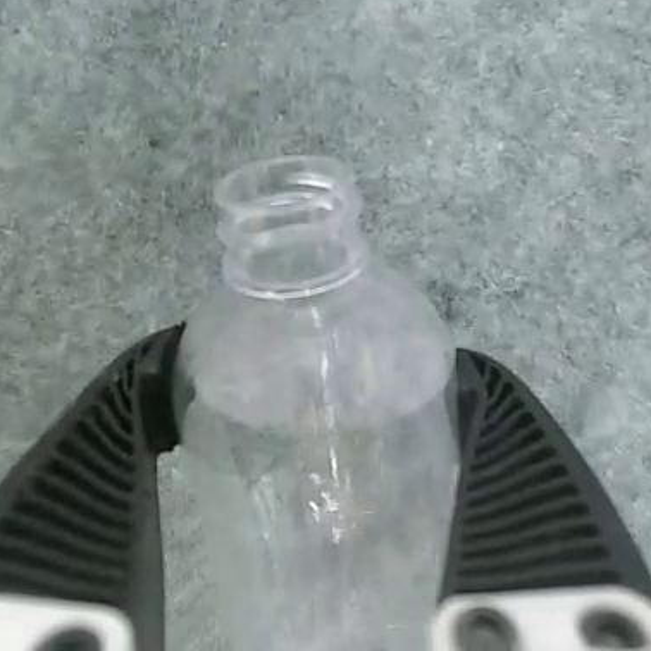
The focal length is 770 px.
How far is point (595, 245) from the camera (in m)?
0.201
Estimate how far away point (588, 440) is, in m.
0.193
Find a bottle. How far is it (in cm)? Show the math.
Position in the image: (316, 388)
Edge pixels: (178, 403), (453, 403)
Size in the image = 453 - 178 = 275 px
True size ≈ 4.3 cm
Depth = focal length · true size / size in the image = 770 · 4.3 / 275 = 12.0 cm
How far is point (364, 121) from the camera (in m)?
0.201
